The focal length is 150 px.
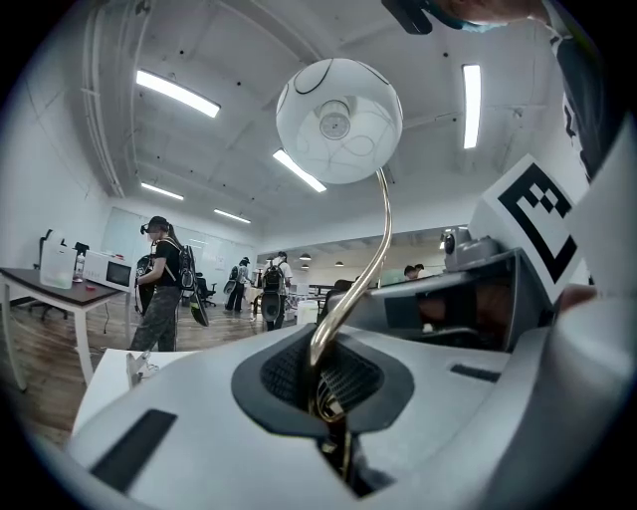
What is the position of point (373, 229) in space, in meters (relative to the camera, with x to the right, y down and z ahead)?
(1.262, -0.529, 3.233)

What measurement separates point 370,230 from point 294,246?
2433 mm

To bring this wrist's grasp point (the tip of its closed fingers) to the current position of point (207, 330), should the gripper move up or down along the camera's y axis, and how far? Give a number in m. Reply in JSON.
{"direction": "down", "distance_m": 1.382}

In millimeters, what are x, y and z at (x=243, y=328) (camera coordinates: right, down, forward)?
(-1542, 1565, 2744)

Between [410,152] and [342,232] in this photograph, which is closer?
[410,152]

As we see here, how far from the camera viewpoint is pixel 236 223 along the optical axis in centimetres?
505.0

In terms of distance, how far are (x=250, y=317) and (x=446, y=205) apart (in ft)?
17.132

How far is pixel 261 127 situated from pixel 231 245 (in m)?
4.052

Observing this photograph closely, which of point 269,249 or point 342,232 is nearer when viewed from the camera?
point 342,232

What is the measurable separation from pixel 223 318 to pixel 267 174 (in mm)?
3746

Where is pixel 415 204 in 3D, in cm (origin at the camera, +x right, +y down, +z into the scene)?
(203.9, -100.9, 272.4)

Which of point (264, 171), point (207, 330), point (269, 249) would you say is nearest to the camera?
point (207, 330)

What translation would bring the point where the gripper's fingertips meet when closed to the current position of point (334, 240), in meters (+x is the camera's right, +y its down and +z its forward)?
(0.436, -0.375, 3.702)

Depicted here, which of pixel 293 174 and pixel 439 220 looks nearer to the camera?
pixel 439 220

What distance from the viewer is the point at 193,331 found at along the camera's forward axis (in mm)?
2023

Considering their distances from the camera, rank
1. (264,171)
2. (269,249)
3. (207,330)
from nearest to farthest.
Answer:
(207,330), (264,171), (269,249)

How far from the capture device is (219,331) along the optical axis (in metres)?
2.338

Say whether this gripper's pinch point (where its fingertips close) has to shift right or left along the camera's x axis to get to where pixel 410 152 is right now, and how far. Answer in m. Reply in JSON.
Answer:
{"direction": "right", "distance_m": 1.746}

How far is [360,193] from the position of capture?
11.742ft

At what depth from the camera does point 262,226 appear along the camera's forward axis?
5.828m

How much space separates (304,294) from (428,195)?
10.842 ft

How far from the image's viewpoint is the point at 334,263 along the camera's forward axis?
5.166 metres

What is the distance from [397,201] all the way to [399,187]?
0.353m

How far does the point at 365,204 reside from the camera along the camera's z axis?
11.326 feet

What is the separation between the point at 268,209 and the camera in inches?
206.58

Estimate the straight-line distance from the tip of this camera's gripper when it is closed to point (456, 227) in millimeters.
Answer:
3347

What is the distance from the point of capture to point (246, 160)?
2.996 metres
